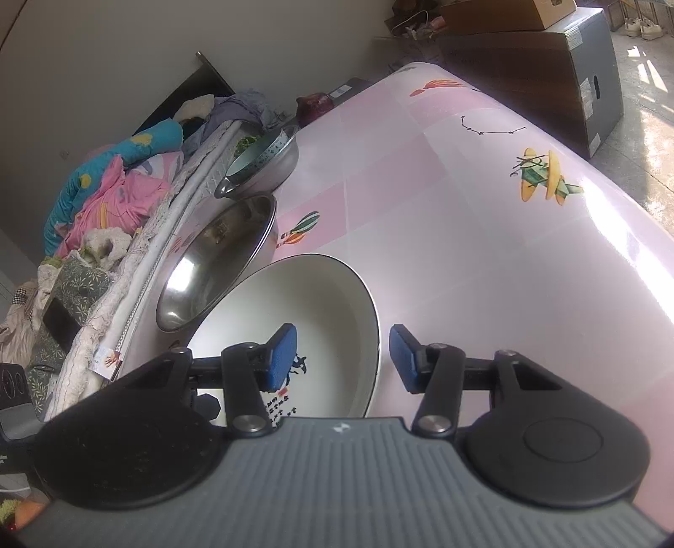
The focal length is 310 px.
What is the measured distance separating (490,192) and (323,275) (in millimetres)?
129

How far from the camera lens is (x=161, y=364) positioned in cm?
7.8

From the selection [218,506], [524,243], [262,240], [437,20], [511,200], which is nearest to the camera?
[218,506]

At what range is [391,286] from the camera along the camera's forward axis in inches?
8.05

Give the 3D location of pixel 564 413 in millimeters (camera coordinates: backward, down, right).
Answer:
(-50, 34, 49)

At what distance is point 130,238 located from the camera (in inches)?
31.67

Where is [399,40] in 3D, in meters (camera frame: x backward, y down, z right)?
(-1.483, -1.245, 0.336)

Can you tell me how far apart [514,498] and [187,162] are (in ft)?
5.241

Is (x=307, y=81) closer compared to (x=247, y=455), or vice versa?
(x=247, y=455)

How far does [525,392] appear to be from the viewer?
0.197 feet

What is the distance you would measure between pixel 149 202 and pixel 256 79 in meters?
1.217

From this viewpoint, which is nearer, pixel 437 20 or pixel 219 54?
pixel 437 20

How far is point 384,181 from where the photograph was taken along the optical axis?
0.977 ft

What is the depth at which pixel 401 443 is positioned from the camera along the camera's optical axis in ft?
0.166

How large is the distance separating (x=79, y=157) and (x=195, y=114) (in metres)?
1.261

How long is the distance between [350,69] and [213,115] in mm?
879

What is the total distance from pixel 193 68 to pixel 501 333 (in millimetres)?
2183

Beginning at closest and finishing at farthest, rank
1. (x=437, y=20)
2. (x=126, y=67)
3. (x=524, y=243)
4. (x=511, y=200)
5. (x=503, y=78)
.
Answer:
1. (x=524, y=243)
2. (x=511, y=200)
3. (x=503, y=78)
4. (x=437, y=20)
5. (x=126, y=67)

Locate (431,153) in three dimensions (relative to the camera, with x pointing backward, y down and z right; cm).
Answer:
(-27.9, -9.8, 8.4)

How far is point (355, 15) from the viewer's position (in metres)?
1.492

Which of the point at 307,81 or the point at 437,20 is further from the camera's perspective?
the point at 307,81

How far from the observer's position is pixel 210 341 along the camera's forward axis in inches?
8.13

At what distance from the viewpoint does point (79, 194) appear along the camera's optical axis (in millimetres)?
932
